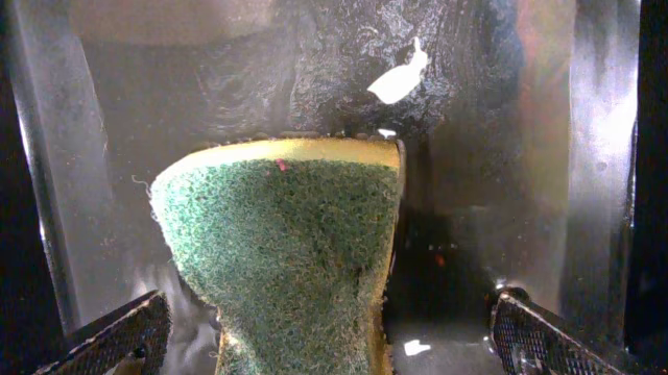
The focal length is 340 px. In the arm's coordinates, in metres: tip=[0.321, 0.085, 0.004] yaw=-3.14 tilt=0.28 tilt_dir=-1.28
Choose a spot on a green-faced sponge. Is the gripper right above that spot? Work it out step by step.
Green-faced sponge: pixel (287, 240)
Spot straight below the gripper: (331, 306)
Gap right in the picture: about -0.012 m
Gap up in the picture: about 0.020 m
Picture right, in the arm's axes = (cos(yaw), sin(yaw)) = (cos(-3.14), sin(-3.14)) = (-1.000, -0.002)
Picture up, in the arm's axes = (-sin(yaw), cos(yaw)) = (0.002, -1.000)
Move = gap right * picture right + gap up * picture up = -0.012 * (-1.000, -0.002) + 0.020 * (0.002, -1.000) = (0.012, -0.020) m
New position = tip + move = (0.321, 0.085) + (0.012, -0.020) = (0.333, 0.065) m
Distance to move = sqrt(0.012^2 + (-0.020)^2) = 0.023 m
Lined up (within 0.02 m)? 0.023 >= 0.02, so no
